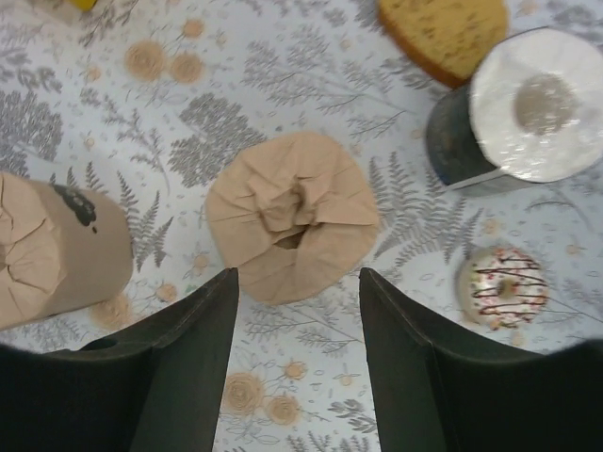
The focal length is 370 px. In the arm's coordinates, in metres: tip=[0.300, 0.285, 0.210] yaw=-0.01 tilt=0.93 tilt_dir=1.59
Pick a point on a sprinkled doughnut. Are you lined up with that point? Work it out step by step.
Sprinkled doughnut: at (503, 287)
Going straight down, the gripper lands at: (305, 268)
Offset right in the image ≈ 0.163 m
Offset up in the image ≈ -0.021 m
Image right, in the arm's axes = (cos(yaw), sin(yaw)) = (cos(-0.01), sin(-0.01)) = (1.000, -0.010)
Image up, in the arm's axes = (-sin(yaw), cos(yaw)) = (0.010, 1.000)
Move = offset right × image right + offset up × image up = 0.163 × (1.000, -0.010) + (-0.021) × (0.010, 1.000) = (0.163, -0.023) m
Goal = tip + move = (0.300, 0.285) + (0.163, -0.023) = (0.463, 0.262) m
Distance to move = √(0.163² + (-0.023)²) = 0.165 m
Lined up (within 0.02 m)? 0.165 ≥ 0.02, so no
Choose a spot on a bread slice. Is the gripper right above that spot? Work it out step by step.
Bread slice: at (447, 35)
Going straight down, the gripper lands at: (305, 268)
Offset right in the image ≈ 0.120 m
Offset up in the image ≈ 0.196 m
Image right, in the arm's axes = (cos(yaw), sin(yaw)) = (cos(-0.01), sin(-0.01)) = (1.000, -0.010)
Image up, in the arm's axes = (-sin(yaw), cos(yaw)) = (0.010, 1.000)
Move = offset right × image right + offset up × image up = 0.120 × (1.000, -0.010) + 0.196 × (0.010, 1.000) = (0.122, 0.195) m
Goal = tip + move = (0.300, 0.285) + (0.122, 0.195) = (0.422, 0.480) m
Distance to move = √(0.122² + 0.195²) = 0.230 m
Lined up (within 0.02 m)? 0.230 ≥ 0.02, so no
